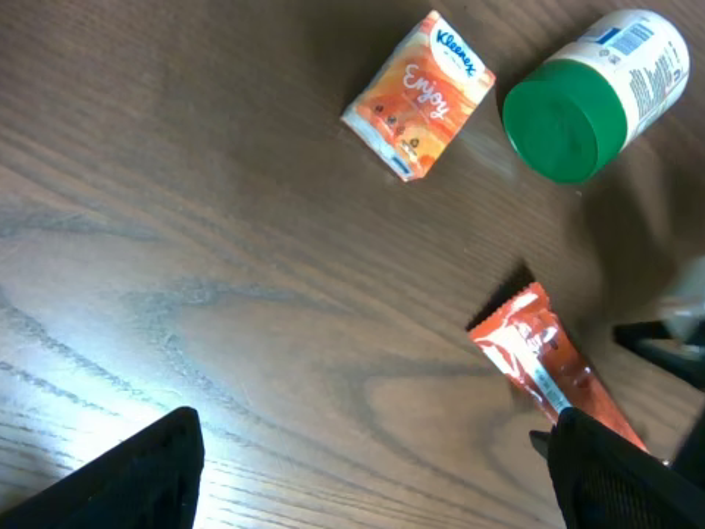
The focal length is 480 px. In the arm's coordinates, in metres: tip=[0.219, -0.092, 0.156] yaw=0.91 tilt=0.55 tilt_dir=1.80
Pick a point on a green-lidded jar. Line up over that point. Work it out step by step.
Green-lidded jar: pixel (607, 85)
Spot straight below the gripper: (257, 318)
Gap right in the picture ≈ 0.164 m
Gap up in the picture ≈ 0.121 m
Picture right, in the arm's axes = (cos(yaw), sin(yaw)) = (cos(0.91), sin(0.91)) = (0.614, 0.790)
Picture up, in the arm's axes = (-sin(yaw), cos(yaw)) = (-0.790, 0.614)
Move = gap right × picture right + gap up × picture up = 0.164 × (0.614, 0.790) + 0.121 × (-0.790, 0.614) = (0.005, 0.204) m
New position = tip + move = (0.219, -0.092) + (0.005, 0.204) = (0.224, 0.112) m
Length of the move = √(0.005² + 0.204²) = 0.204 m
Lined up before moving (within 0.02 m)? 0.204 ≥ 0.02, so no
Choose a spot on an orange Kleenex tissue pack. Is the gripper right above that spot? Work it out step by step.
Orange Kleenex tissue pack: pixel (410, 110)
Spot straight below the gripper: (257, 318)
Gap right in the picture ≈ 0.071 m
Gap up in the picture ≈ 0.107 m
Picture right, in the arm's axes = (cos(yaw), sin(yaw)) = (cos(0.91), sin(0.91)) = (0.614, 0.790)
Picture up, in the arm's axes = (-sin(yaw), cos(yaw)) = (-0.790, 0.614)
Move = gap right × picture right + gap up × picture up = 0.071 × (0.614, 0.790) + 0.107 × (-0.790, 0.614) = (-0.041, 0.122) m
New position = tip + move = (0.219, -0.092) + (-0.041, 0.122) = (0.178, 0.030) m
Length of the move = √((-0.041)² + 0.122²) = 0.129 m
Lined up (within 0.02 m)? 0.129 ≥ 0.02, so no
